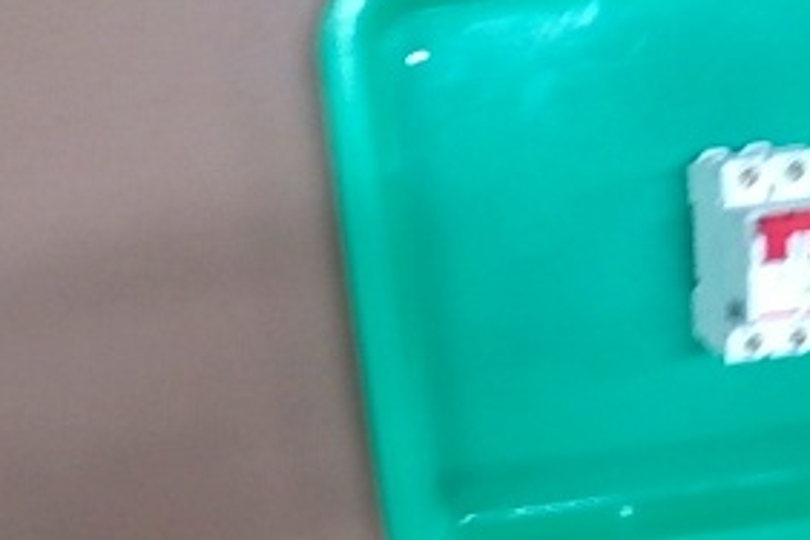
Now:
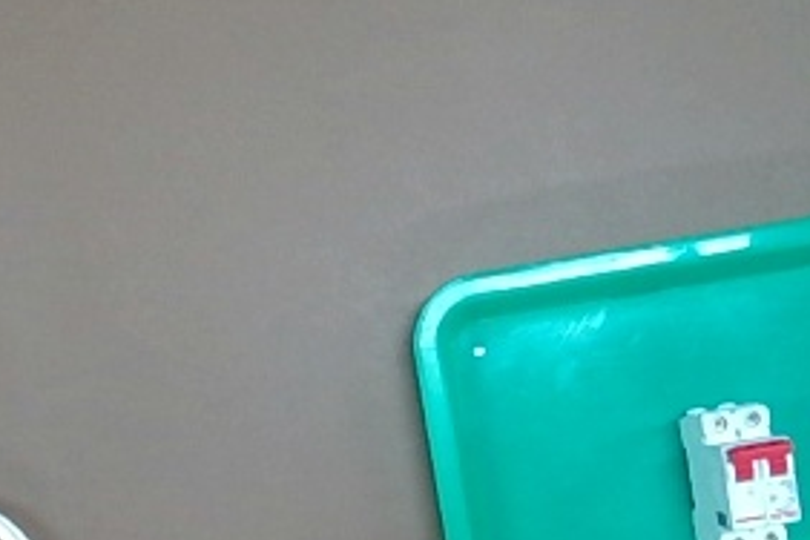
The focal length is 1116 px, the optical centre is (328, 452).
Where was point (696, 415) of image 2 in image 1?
[714, 159]
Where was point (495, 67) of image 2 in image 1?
out of view
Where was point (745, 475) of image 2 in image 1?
[776, 254]
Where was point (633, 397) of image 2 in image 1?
[629, 130]
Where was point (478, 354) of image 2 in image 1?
[415, 61]
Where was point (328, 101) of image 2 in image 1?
out of view
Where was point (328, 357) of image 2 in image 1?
[203, 60]
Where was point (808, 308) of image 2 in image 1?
out of view
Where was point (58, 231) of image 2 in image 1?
out of view
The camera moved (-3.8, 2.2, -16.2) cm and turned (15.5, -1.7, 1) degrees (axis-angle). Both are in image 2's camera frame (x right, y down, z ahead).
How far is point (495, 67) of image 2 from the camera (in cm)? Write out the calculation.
Same point in image 1: out of view, so can't triangulate
Depth: about 61.7 cm
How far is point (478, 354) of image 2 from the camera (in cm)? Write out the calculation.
Same point in image 1: (415, 61)
Lens distortion: small
Without the rotation = (415, 61) rotated by (-15.5, 1.7, -1) degrees = (439, 376)
Parallax in x = 439 - 478 = -39 px
Pixels from centre = 439 - 328 = 111 px
Depth = (focal length * move right - pixels from centre * move ahead) / parallax = (1116 * (-3.8) - 111 * (-16.2)) / (-39) = (-4240.8 - (-1798.2)) / (-39) = -2442.6 / (-39) = 62.6 cm
